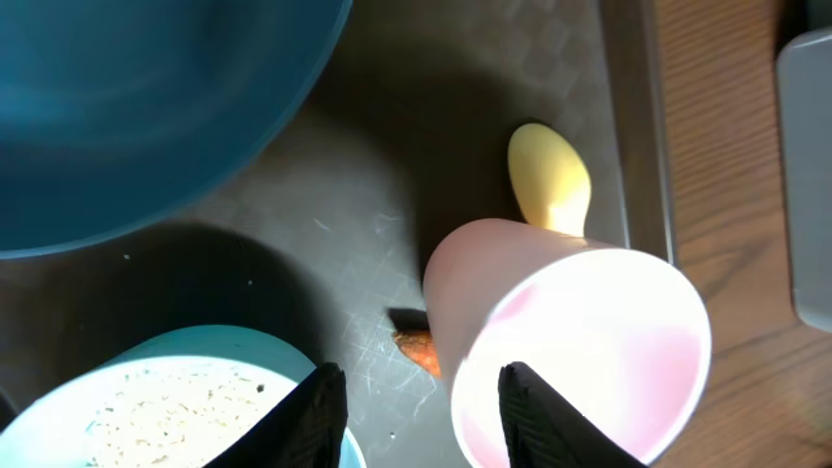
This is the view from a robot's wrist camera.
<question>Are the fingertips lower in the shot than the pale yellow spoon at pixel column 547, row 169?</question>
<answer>yes</answer>
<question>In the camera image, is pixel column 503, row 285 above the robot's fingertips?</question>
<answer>yes</answer>
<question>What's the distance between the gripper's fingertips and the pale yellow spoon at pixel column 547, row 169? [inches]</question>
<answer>4.5</answer>
